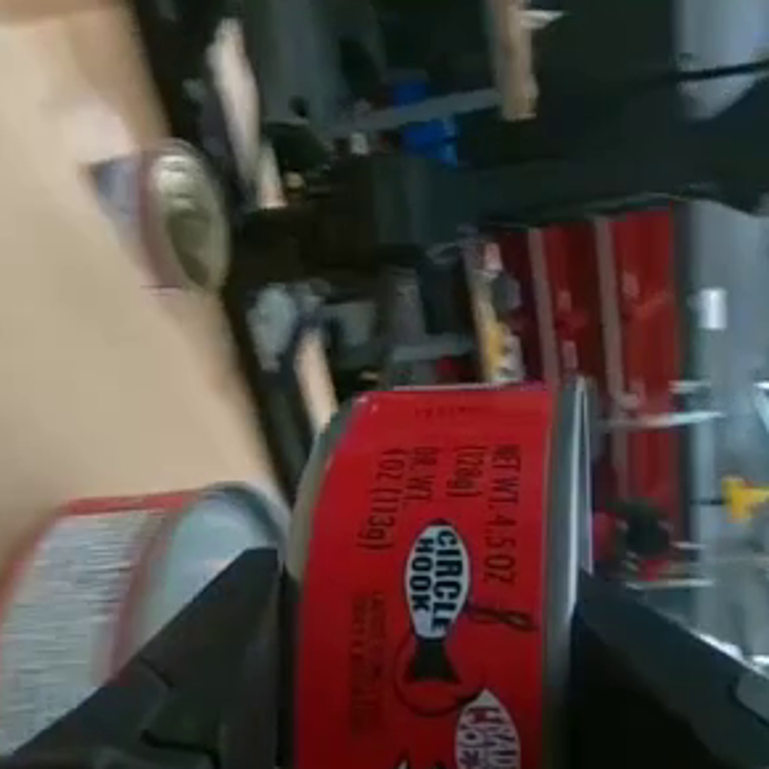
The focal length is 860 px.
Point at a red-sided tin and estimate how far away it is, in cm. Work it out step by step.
Location: (439, 535)
Opposite edges: (299, 651), (564, 651)
Size in the image = 564 − 299 = 265 px
True size ≈ 2.7 cm
Depth = focal length × true size ÷ size in the image = 860 × 2.7 ÷ 265 = 8.8 cm
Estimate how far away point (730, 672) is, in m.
0.075
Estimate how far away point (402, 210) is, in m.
0.568
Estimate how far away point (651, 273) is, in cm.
399.9
